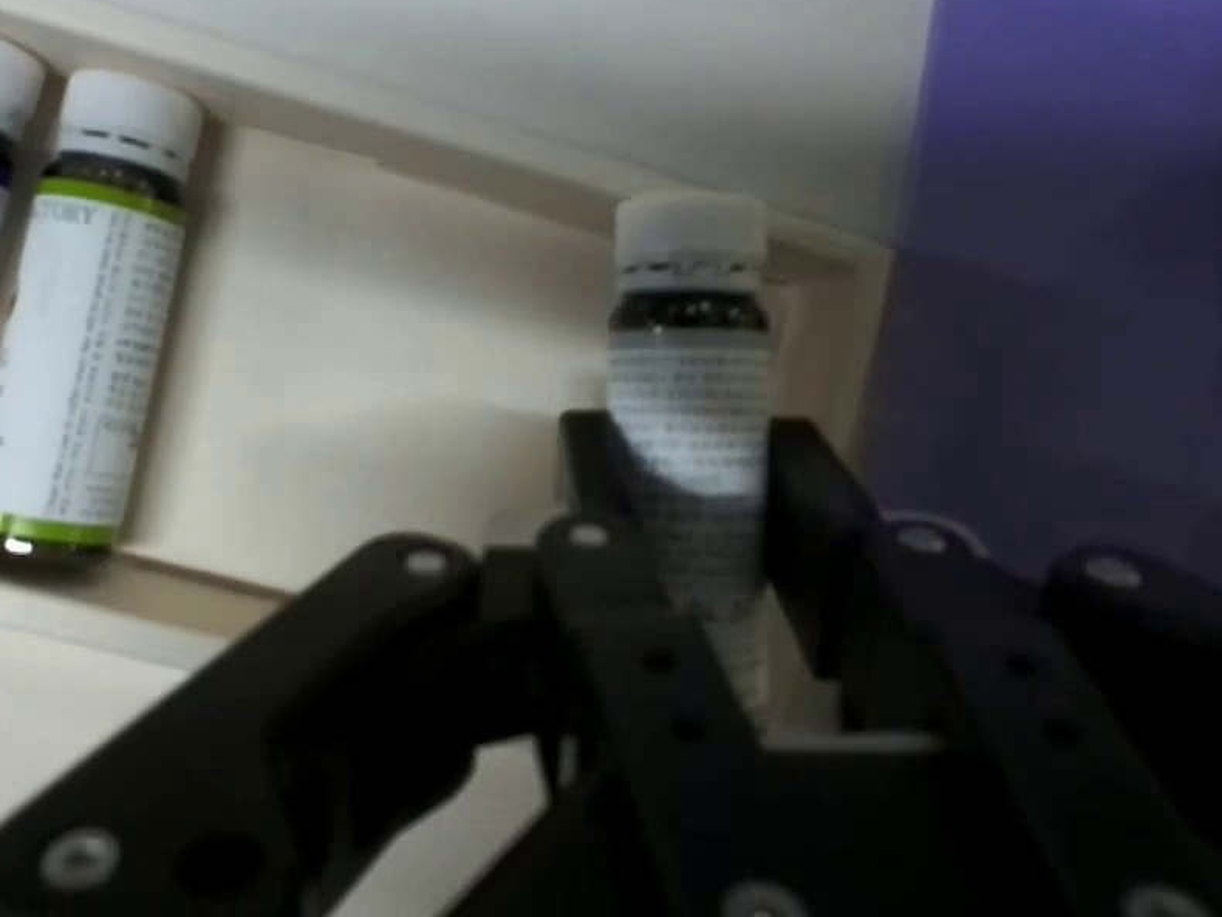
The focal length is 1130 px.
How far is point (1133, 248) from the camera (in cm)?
22.1
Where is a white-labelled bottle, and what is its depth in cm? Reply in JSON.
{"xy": [693, 384], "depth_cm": 15.3}
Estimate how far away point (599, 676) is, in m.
0.095
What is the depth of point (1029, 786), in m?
0.082
